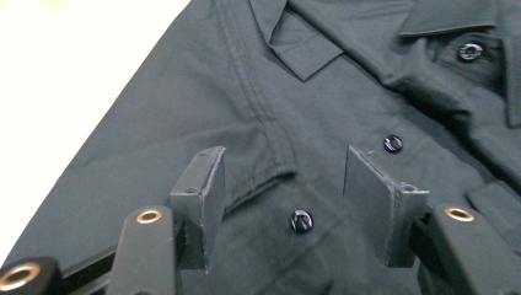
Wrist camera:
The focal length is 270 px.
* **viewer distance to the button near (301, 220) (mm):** 137
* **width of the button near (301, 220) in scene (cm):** 1.1
